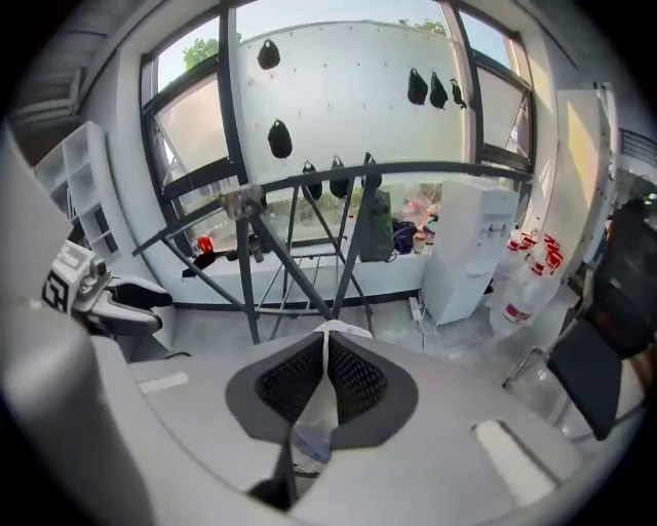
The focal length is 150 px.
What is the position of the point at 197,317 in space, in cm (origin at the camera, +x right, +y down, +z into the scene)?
(-121.8, 56.0, 113.3)

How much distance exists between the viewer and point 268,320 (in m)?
1.08

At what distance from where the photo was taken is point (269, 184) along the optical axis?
0.23 m

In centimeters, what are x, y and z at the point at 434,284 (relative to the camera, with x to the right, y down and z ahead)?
(65.0, 16.4, 84.6)

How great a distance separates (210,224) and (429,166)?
1.60 meters

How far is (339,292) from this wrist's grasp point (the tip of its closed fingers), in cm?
29.2

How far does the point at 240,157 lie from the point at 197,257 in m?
0.96

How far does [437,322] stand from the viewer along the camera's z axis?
2.706 ft

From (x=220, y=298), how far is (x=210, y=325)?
0.866ft

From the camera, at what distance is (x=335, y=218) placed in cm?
113.9

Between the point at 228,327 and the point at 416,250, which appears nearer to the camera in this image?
the point at 416,250

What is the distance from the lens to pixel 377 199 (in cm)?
81.4

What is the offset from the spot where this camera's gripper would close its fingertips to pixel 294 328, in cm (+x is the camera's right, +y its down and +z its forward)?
(-23.6, 43.7, 90.3)

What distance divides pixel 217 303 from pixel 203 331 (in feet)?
0.87

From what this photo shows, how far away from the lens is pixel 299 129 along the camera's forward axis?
817 millimetres

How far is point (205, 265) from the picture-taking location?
1118mm

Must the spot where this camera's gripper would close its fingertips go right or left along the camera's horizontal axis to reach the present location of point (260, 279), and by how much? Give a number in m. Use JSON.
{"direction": "left", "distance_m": 0.461}

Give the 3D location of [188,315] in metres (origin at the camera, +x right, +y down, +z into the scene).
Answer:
(-1.376, 0.571, 1.158)

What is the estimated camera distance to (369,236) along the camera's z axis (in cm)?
89.9

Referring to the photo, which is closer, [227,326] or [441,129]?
[441,129]

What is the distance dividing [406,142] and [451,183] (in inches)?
19.19

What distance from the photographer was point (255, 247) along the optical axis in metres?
1.02

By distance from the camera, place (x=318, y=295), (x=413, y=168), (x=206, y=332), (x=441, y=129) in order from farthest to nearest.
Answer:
(x=206, y=332) > (x=441, y=129) > (x=318, y=295) > (x=413, y=168)

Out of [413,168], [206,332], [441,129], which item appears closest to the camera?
[413,168]

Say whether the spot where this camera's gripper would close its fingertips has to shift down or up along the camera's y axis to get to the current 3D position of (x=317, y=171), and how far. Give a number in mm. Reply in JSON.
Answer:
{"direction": "up", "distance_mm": 189}

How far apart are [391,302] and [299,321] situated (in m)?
0.69

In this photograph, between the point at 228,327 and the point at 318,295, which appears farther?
the point at 228,327
